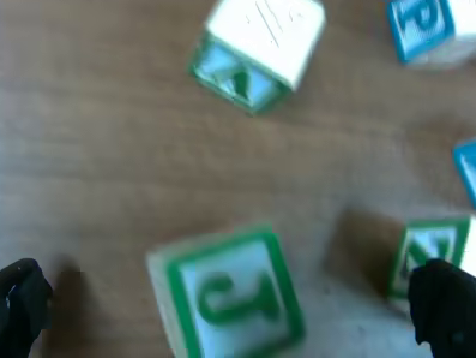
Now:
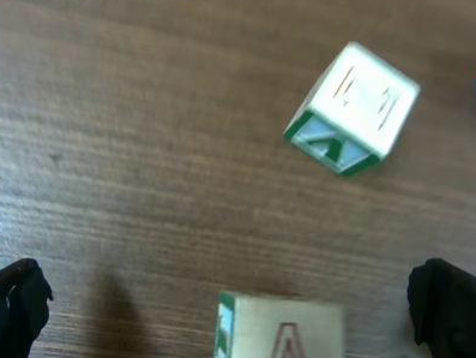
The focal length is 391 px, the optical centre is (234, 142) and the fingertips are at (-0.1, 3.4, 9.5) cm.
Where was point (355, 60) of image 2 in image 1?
out of view
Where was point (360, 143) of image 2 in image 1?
[269, 75]
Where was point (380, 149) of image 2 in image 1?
[291, 80]
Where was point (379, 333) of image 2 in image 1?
[302, 271]
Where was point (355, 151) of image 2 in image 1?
[264, 84]
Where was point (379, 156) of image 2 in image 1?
[290, 88]
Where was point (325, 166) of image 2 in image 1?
[234, 103]
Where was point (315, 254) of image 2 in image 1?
[234, 196]
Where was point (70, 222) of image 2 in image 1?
out of view
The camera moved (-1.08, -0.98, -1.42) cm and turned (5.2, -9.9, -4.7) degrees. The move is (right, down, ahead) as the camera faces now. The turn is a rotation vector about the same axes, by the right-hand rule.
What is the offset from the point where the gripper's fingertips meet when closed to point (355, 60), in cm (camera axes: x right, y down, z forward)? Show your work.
Match in image 1: out of view, so can't triangulate
Estimated depth ≈ 13.4 cm
Right of the camera = (x - centre x) × depth / focal length = (355 - 234) × 13.4 / 391 = 4.1 cm
Down from the camera = (y - centre y) × depth / focal length = (60 - 142) × 13.4 / 391 = -2.8 cm
From the fingertips = (right, down, depth) - fingertips = (4.1, -2.8, 13.4) - (-0.1, 3.4, 9.5) = (4.2, -6.2, 3.9) cm
Would closing now pinch that exact spot? no
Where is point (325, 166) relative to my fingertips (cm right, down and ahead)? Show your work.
Match in image 1: (234, 103)
Lens distortion: small
With the camera's turn undone = (234, 103) rotated by (-5.2, 9.9, 4.7) degrees = (304, 141)
Parallax in y = 141 - 166 = -25 px
Pixels from centre = 141 - 142 = -1 px
Depth = (focal length × move down - pixels from centre × move ahead) / parallax = (391 × (-0.98) - (-1) × (-1.42)) / (-25) = (-383.18 - 1.42) / (-25) = -384.6 / (-25) = 15.4 cm
Right of the camera = (x - centre x) × depth / focal length = (325 - 234) × 15.4 / 391 = 3.6 cm
Down from the camera = (y - centre y) × depth / focal length = (166 - 142) × 15.4 / 391 = 0.9 cm
From the fingertips = (right, down, depth) - fingertips = (3.6, 0.9, 15.4) - (-0.1, 3.4, 9.5) = (3.7, -2.5, 5.9) cm
Would closing now pinch that exact spot? no
